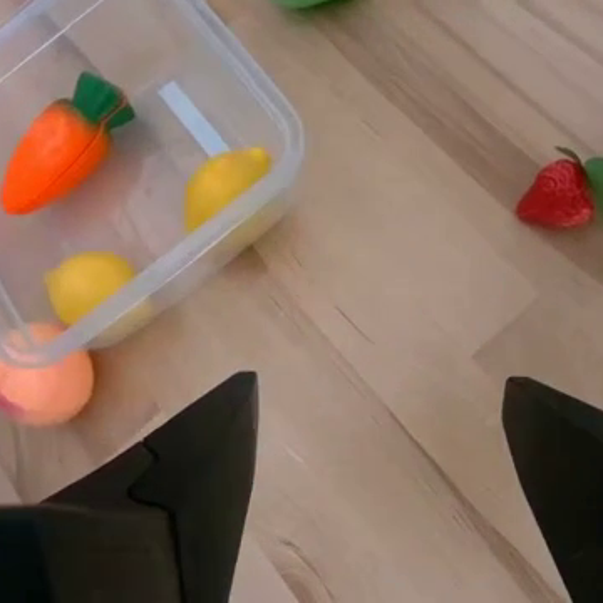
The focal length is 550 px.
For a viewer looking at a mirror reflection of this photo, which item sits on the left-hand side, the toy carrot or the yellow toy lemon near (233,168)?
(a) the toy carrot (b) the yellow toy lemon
(b) the yellow toy lemon
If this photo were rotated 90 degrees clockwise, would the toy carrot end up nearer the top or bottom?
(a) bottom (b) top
(b) top
